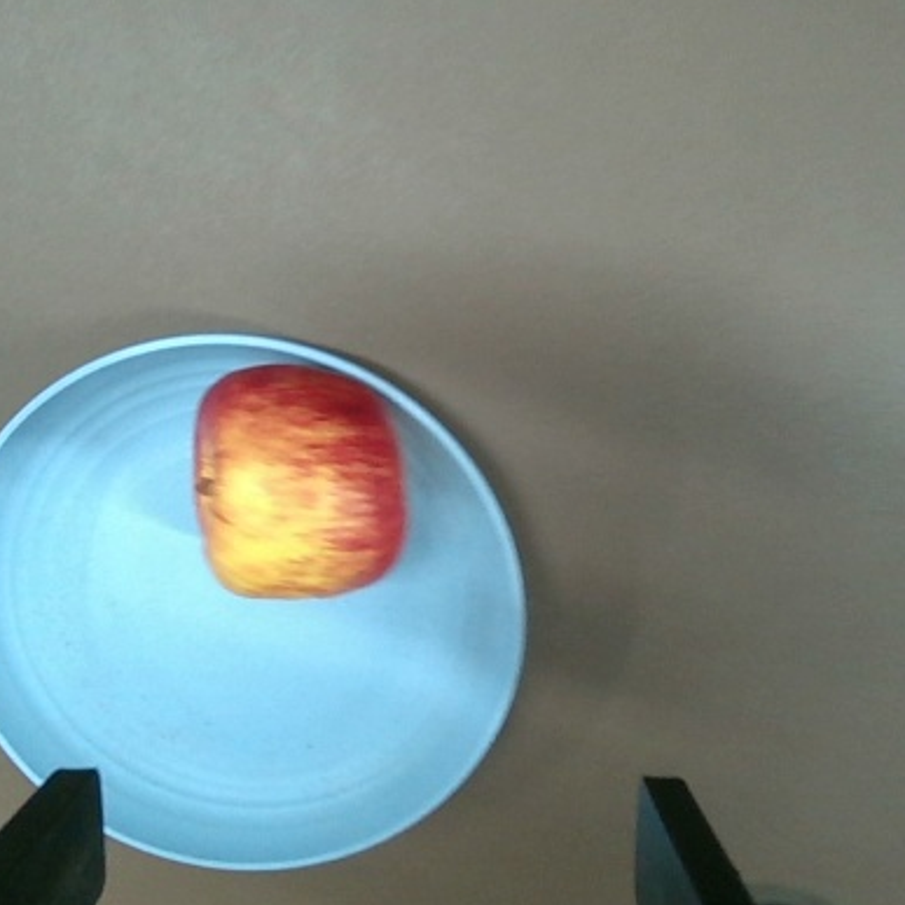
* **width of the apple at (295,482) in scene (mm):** 61
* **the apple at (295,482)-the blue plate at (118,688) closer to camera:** apple
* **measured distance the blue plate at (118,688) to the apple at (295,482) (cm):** 14
